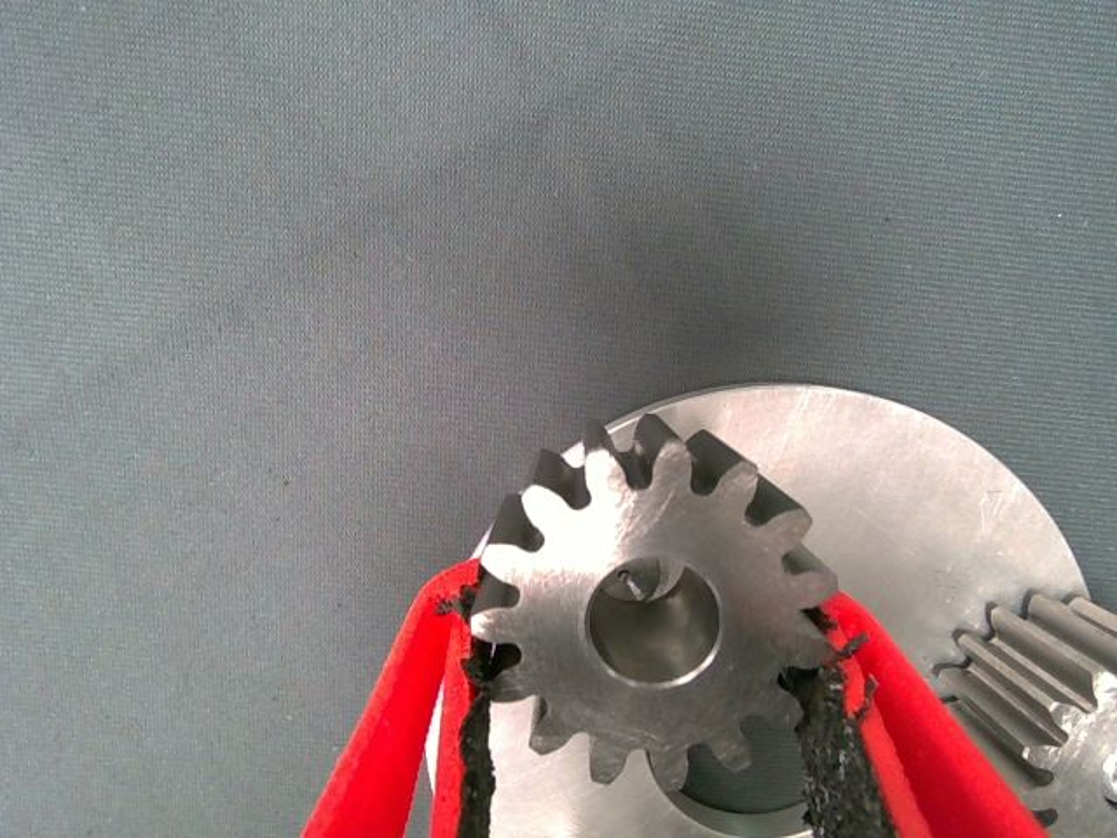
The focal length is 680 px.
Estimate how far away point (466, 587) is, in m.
0.08
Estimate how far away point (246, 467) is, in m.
0.13
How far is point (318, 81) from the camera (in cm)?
12.2
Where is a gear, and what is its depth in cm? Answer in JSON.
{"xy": [596, 576], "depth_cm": 7.4}
